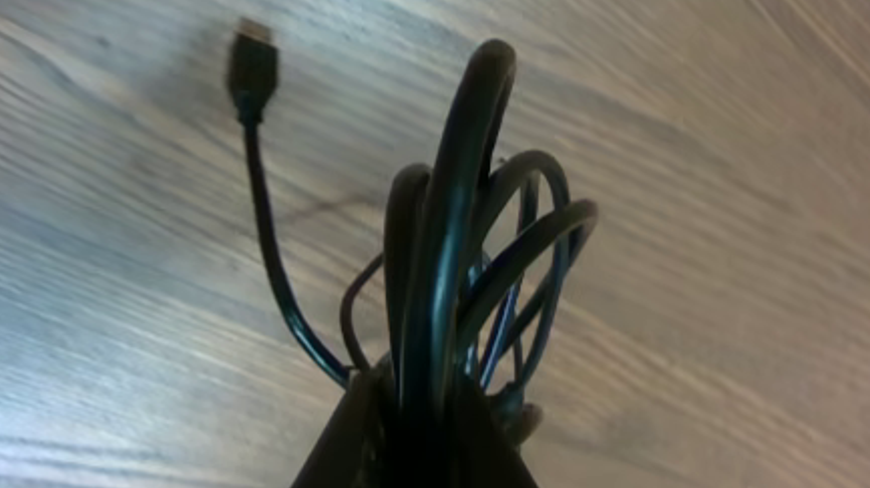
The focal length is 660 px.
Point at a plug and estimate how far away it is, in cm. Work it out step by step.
Location: (254, 55)
Edge pixels: (253, 23), (253, 123)
Size in the image = 123 − 23 = 100 px
Physical size ≈ 4.6 cm
Distance = focal length × physical size / size in the image = 660 × 4.6 / 100 = 30.4 cm
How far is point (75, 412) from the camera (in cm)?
31.6
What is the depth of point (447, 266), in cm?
8.4
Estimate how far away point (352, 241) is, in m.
0.337
